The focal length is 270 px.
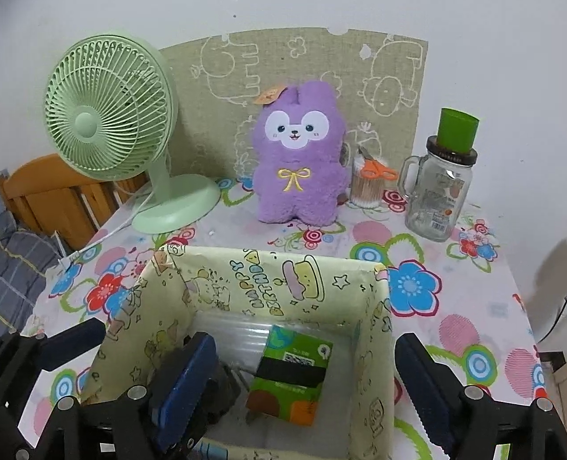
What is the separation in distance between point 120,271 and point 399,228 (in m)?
0.42

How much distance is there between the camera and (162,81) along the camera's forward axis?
26.1cm

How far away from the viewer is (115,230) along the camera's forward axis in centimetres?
43.0

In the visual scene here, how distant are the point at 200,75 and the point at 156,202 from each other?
24.2 centimetres

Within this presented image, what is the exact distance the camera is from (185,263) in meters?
0.23

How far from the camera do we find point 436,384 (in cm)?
6.8

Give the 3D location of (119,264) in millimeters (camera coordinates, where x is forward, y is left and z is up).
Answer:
(365, 253, -44)

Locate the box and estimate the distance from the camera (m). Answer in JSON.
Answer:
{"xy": [371, 360], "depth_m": 0.155}

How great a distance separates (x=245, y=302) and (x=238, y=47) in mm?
405

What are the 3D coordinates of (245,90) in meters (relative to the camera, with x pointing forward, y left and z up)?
(0.431, 0.069, 0.246)

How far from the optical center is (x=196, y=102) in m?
0.46

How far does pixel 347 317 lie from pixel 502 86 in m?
0.46

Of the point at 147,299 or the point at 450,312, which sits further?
the point at 450,312

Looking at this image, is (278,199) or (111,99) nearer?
(111,99)

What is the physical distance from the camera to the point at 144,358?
18.7cm

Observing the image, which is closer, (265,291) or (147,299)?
(147,299)

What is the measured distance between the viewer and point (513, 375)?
0.18 meters

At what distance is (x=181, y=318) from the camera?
9.81 inches
